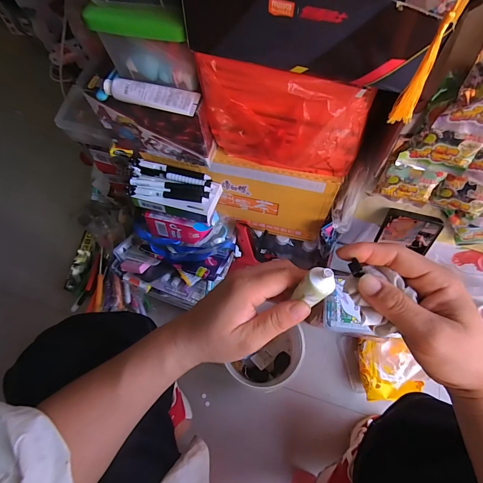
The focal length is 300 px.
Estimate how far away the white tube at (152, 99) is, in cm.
36.7
